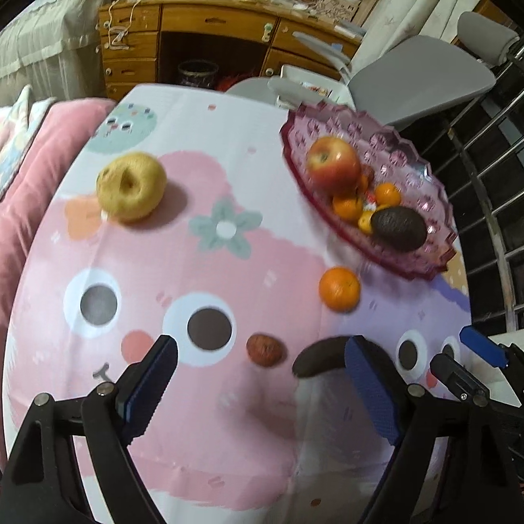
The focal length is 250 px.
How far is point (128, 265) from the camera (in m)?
0.218
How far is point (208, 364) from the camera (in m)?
0.209
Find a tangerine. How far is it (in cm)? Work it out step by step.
Location: (339, 286)
Opposite edges: (339, 266), (339, 312)
Apparent size = 312 − 266 = 46 px
Physical size ≈ 4.5 cm
Depth = focal length × physical size ÷ apparent size = 250 × 4.5 ÷ 46 = 24.5 cm
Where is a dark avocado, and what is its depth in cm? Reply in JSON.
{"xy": [400, 228], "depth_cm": 23.8}
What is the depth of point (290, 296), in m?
0.249
